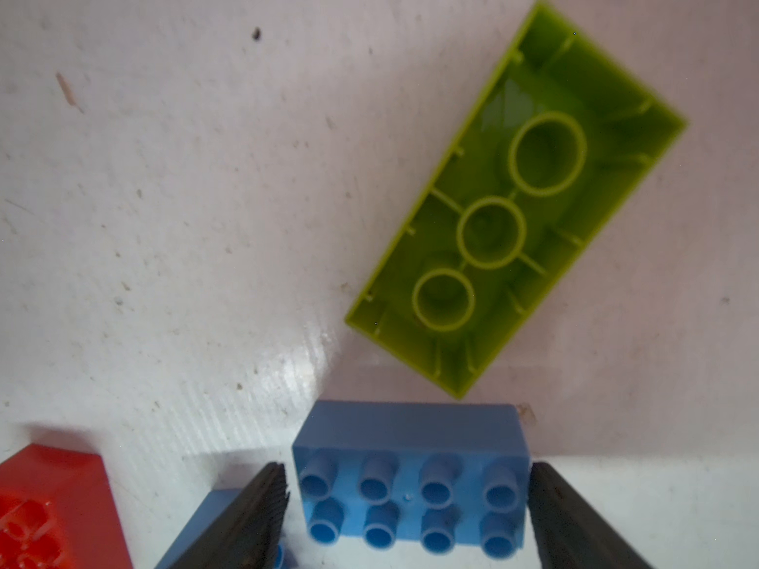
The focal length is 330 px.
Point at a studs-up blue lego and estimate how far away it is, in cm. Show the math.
Position in the image: (413, 472)
Endpoints: (297, 477), (528, 482)
Apparent size = √((528 − 297)² + (482 − 477)²) = 231 px
Real size ≈ 5.9 cm
Depth = focal length × real size ÷ apparent size = 330 × 5.9 ÷ 231 = 8.4 cm
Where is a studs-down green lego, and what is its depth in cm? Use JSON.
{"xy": [567, 131], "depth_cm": 5.9}
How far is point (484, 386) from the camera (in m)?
0.100
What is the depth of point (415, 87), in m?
0.077
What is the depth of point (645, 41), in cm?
7.0
